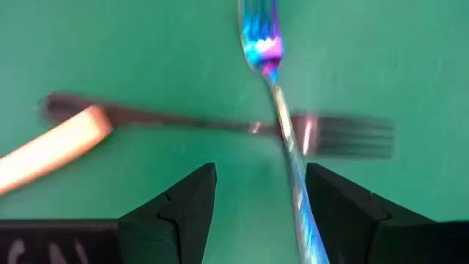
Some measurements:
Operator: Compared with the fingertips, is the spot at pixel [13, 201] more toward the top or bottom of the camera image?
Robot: Bottom.
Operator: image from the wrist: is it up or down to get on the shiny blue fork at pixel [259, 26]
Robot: Up.
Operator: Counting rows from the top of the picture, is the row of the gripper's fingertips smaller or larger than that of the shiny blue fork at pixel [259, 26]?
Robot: Larger.
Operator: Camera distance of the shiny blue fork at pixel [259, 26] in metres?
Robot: 0.150 metres.
